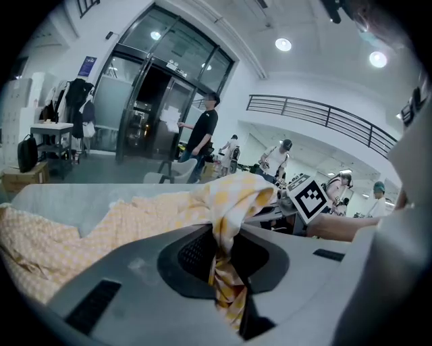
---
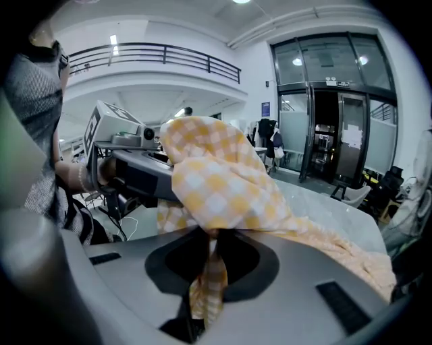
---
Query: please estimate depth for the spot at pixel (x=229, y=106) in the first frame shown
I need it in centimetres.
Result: 326 cm
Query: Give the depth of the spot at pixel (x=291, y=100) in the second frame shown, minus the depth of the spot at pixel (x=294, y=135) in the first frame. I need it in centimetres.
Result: -73 cm
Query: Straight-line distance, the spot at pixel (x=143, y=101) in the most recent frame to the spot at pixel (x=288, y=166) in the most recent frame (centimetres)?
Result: 519 cm
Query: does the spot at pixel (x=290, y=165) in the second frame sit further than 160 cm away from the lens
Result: yes
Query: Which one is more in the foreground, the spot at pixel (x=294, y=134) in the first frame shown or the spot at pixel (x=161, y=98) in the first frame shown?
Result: the spot at pixel (x=161, y=98) in the first frame shown
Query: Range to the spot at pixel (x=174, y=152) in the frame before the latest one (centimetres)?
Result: 308 cm
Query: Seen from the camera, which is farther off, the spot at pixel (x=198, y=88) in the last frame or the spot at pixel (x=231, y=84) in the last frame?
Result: the spot at pixel (x=231, y=84) in the last frame
